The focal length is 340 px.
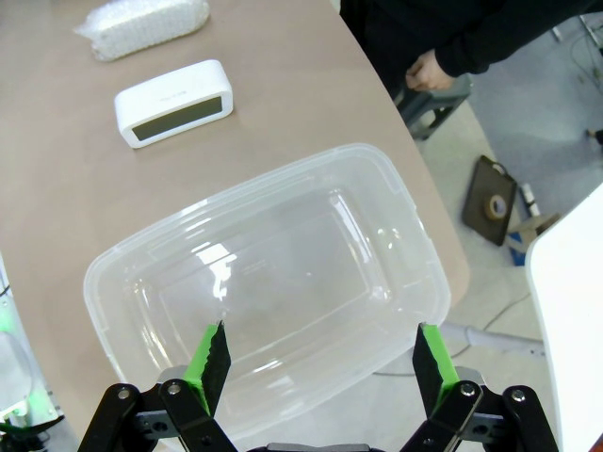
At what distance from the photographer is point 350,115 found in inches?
17.45

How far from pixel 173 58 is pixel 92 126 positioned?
0.145m

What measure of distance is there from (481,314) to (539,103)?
1469 millimetres

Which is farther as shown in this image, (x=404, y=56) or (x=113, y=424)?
(x=404, y=56)

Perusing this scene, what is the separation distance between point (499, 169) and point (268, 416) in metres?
1.686

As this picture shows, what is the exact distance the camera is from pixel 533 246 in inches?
19.55

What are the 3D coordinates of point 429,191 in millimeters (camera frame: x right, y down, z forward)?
(177, -57, 452)

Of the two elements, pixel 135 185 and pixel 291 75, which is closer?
pixel 135 185

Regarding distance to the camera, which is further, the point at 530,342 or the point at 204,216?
the point at 530,342

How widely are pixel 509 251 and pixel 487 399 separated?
173.3cm

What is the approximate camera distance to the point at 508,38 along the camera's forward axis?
404mm

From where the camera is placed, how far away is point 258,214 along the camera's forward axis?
0.401 m

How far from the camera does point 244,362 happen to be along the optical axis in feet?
1.242

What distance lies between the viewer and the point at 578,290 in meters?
0.504

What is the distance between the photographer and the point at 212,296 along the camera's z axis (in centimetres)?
38.2

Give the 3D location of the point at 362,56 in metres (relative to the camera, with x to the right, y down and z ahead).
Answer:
(0.090, -0.263, 0.459)

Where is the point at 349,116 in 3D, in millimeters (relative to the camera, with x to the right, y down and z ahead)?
(64, -158, 443)

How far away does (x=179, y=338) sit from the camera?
0.368 metres

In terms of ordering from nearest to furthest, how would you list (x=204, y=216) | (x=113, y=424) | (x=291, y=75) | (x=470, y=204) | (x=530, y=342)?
(x=113, y=424) → (x=204, y=216) → (x=291, y=75) → (x=530, y=342) → (x=470, y=204)

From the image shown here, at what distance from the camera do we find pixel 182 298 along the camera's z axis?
374 millimetres

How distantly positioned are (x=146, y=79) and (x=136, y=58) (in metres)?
0.044

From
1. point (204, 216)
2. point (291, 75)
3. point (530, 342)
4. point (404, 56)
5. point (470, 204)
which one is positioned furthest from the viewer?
point (470, 204)

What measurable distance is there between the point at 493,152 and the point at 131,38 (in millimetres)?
1753
